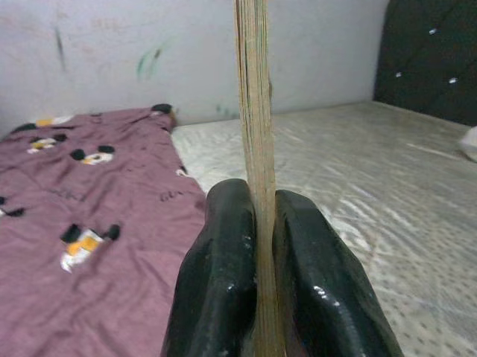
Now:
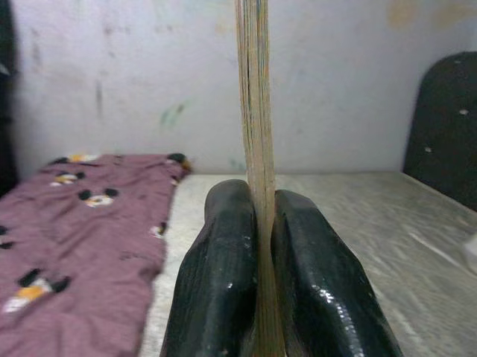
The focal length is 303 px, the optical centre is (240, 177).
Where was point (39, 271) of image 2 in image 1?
[77, 226]
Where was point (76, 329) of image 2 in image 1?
[166, 261]
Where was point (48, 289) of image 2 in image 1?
[101, 239]
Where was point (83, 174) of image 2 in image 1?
[64, 136]
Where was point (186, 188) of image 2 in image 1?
[181, 138]
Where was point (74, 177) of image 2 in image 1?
[54, 140]
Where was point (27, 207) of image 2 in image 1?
[14, 175]
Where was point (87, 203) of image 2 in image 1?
[85, 162]
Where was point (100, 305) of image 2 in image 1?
[173, 239]
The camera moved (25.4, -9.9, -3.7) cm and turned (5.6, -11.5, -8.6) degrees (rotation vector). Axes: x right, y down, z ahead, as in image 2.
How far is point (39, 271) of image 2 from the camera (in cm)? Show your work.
In image 1: (77, 226)
Lens distortion: small
Corrected for the turn = (77, 226) rotated by (-5.6, 11.5, 8.6) degrees = (140, 232)
Disparity in x = 140 - 39 = 101 px
Pixels from centre = 140 - 240 = -100 px
Depth = (focal length * move right - pixels from centre * move ahead) / disparity = (303 * 25.4 - (-100) * (-3.7)) / 101 = (7696.2 - 370) / 101 = 7326.2 / 101 = 72.5 cm
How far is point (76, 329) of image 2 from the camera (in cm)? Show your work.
In image 1: (166, 261)
Lens distortion: small
Corrected for the turn = (166, 261) rotated by (-5.6, 11.5, 8.6) degrees = (213, 283)
Disparity in x = 213 - 76 = 137 px
Pixels from centre = 213 - 240 = -27 px
Depth = (focal length * move right - pixels from centre * move ahead) / disparity = (303 * 25.4 - (-27) * (-3.7)) / 137 = (7696.2 - 99.9) / 137 = 7596.3 / 137 = 55.4 cm
